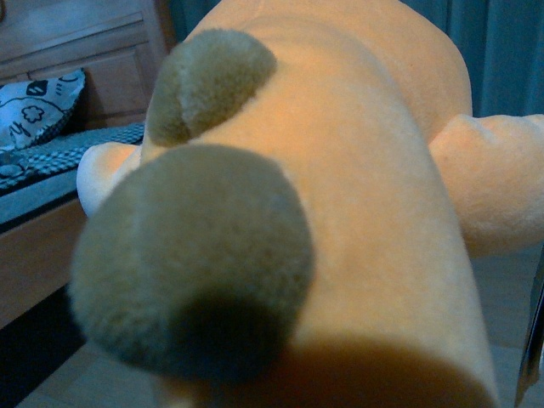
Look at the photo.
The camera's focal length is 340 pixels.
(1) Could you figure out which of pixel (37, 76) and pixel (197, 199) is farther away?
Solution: pixel (37, 76)
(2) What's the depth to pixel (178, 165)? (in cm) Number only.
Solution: 6.8
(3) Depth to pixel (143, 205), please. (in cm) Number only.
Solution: 6.5
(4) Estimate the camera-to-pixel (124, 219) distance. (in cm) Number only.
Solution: 6.5
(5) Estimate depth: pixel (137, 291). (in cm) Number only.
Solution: 6.1
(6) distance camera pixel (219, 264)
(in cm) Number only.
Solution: 6.2
